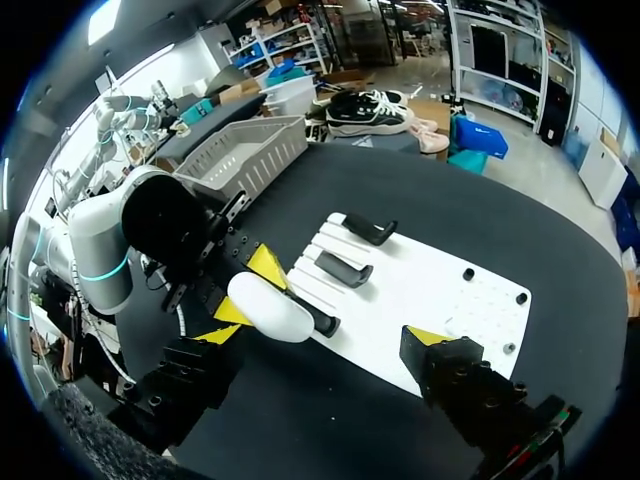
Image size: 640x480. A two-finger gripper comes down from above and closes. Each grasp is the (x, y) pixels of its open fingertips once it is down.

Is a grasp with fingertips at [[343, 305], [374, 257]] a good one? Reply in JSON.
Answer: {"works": true}

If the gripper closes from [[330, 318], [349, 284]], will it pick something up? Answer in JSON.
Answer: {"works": false, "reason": "finger_hits_object"}

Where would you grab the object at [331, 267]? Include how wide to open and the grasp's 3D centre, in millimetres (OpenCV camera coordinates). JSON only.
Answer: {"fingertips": [[335, 291], [354, 260]], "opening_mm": 43, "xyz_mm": [23, 28, 238]}

